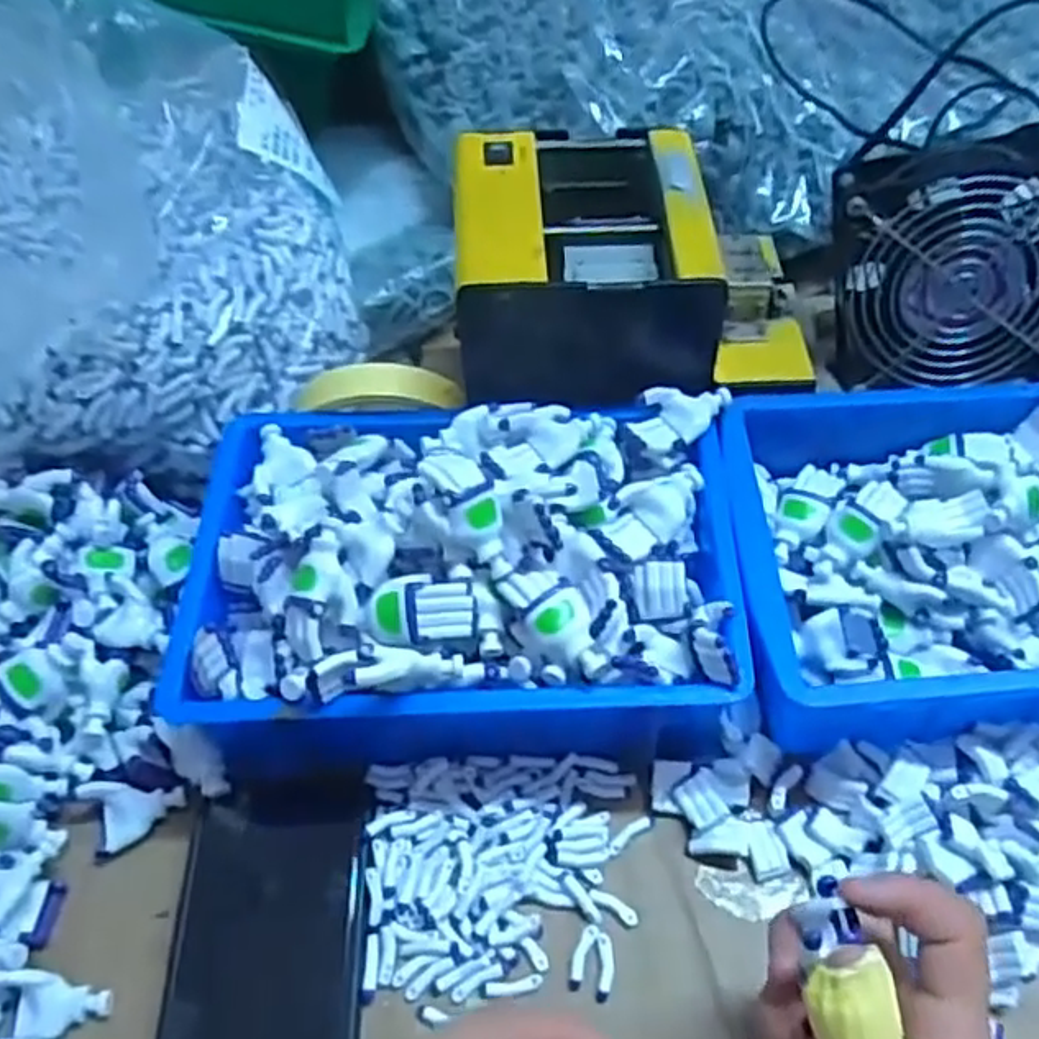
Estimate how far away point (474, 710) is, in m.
0.374
